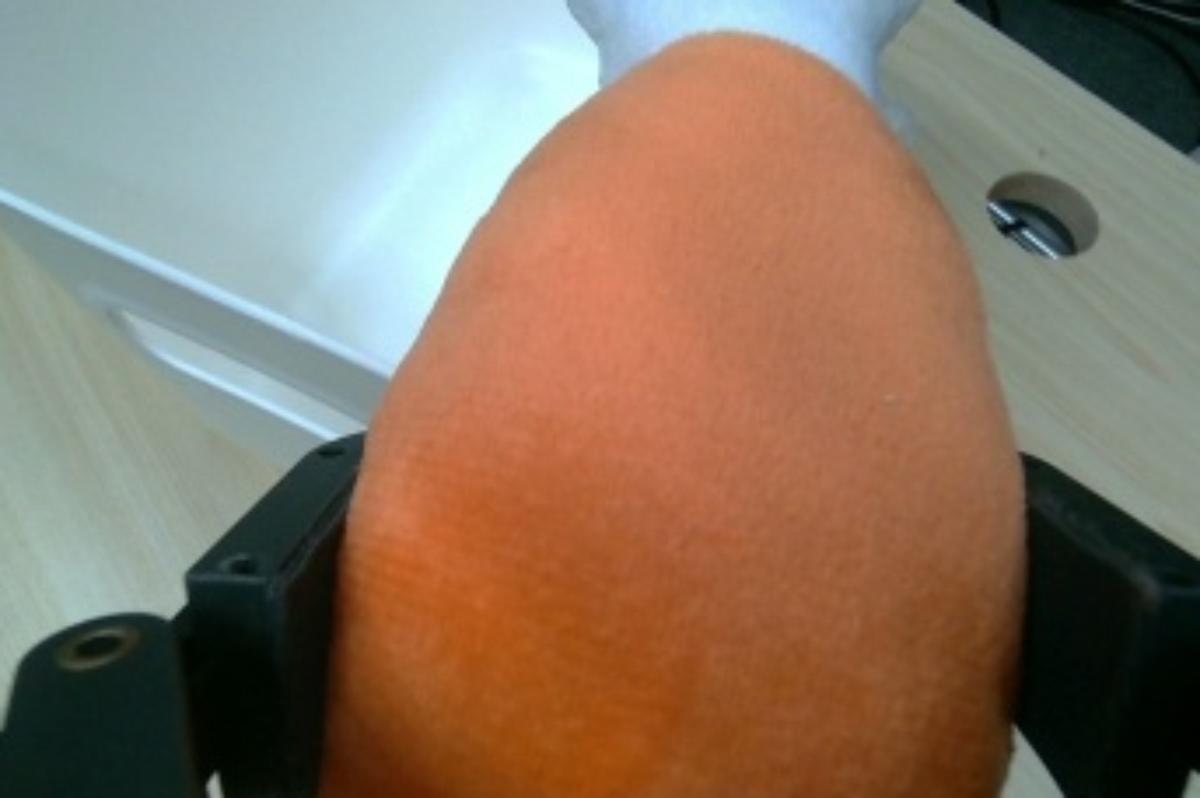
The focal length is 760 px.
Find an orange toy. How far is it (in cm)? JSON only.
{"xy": [680, 586], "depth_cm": 5.9}
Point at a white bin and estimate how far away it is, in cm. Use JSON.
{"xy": [243, 159], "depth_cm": 26.2}
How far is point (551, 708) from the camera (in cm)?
6.0
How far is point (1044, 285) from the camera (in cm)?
32.0
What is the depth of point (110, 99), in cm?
20.8
